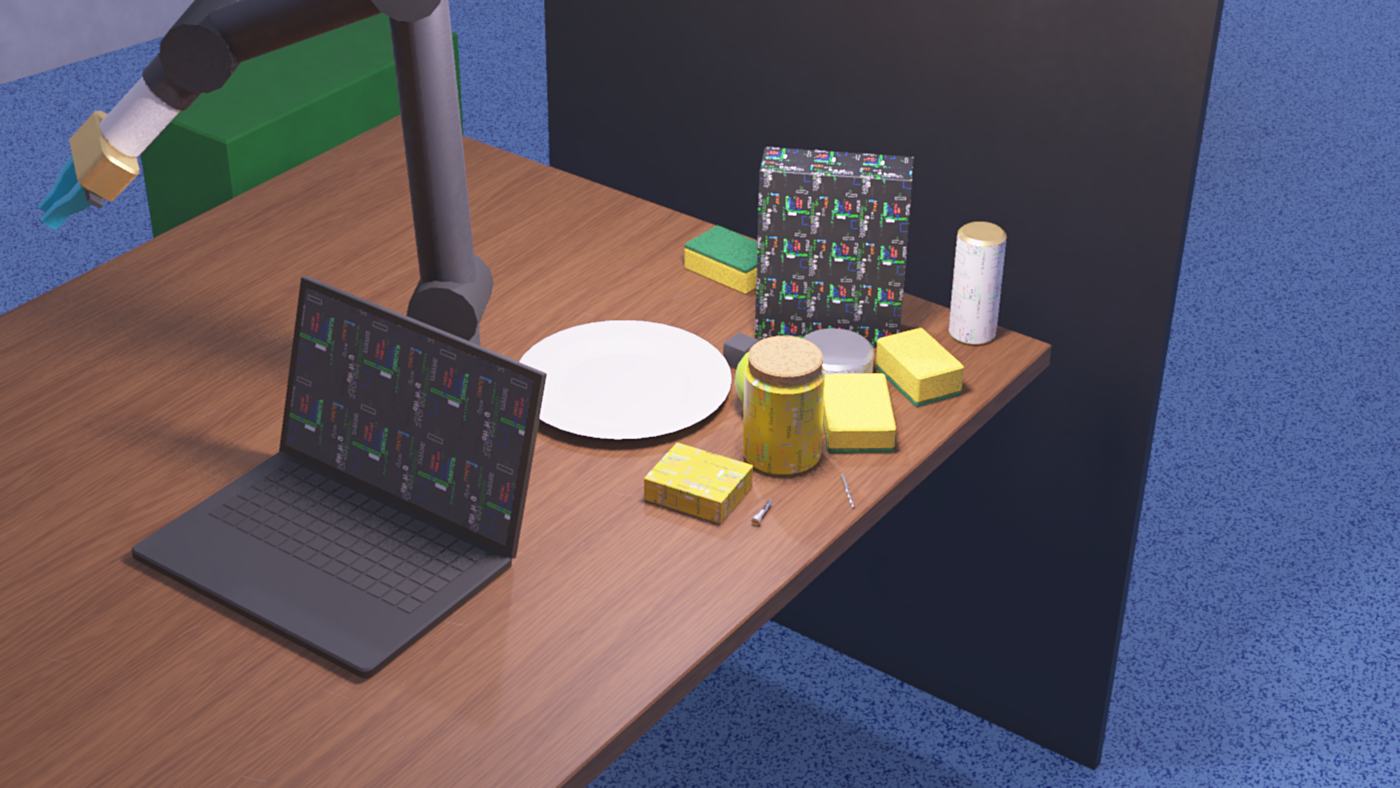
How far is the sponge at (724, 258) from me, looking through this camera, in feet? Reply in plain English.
The camera sees the sponge at (724, 258) at a depth of 7.8ft.
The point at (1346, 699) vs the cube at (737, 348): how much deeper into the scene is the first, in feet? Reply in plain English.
The point at (1346, 699) is more remote from the camera than the cube at (737, 348) by 3.0ft.
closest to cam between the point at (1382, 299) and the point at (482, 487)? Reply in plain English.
Depth-wise, of the point at (1382, 299) and the point at (482, 487), the nearer is the point at (482, 487).
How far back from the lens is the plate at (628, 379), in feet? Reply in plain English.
The camera sees the plate at (628, 379) at a depth of 7.3ft.
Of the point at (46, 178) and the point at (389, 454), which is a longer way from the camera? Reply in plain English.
Of the point at (46, 178) and the point at (389, 454), the more remote from the camera is the point at (46, 178).
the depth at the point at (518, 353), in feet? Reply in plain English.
The range from the camera to the point at (518, 353) is 7.5ft.
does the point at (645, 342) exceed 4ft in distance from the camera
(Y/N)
Y.
